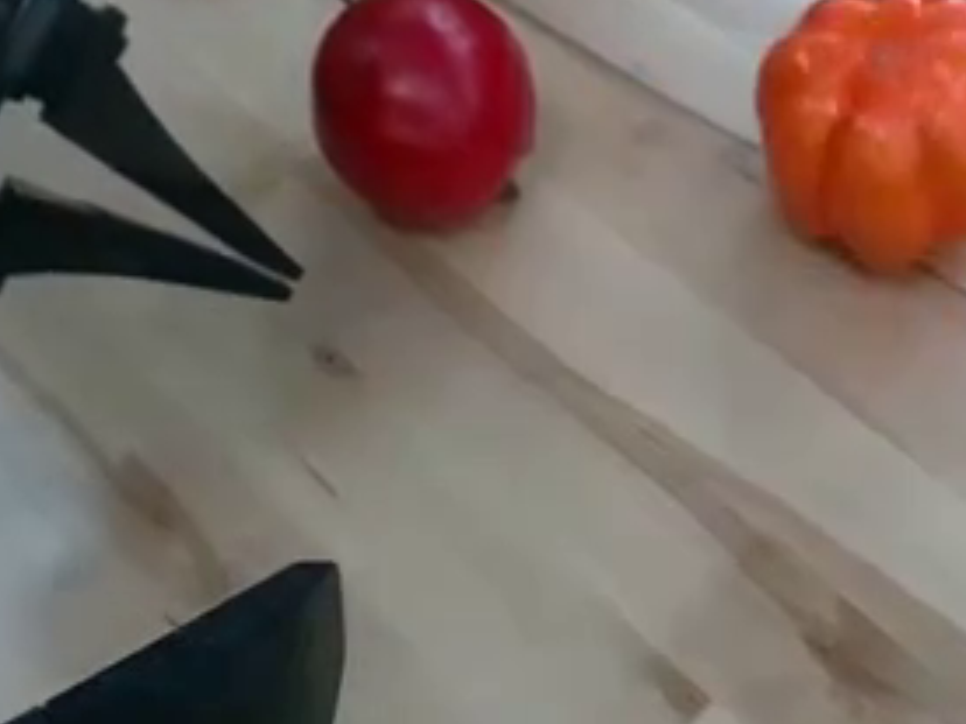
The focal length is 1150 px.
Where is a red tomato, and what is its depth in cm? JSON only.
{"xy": [421, 85], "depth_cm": 32.9}
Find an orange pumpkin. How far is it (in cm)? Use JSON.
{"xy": [904, 103], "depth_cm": 30.8}
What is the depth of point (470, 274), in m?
0.360
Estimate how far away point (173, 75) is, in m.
0.412
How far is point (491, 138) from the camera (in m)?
0.339
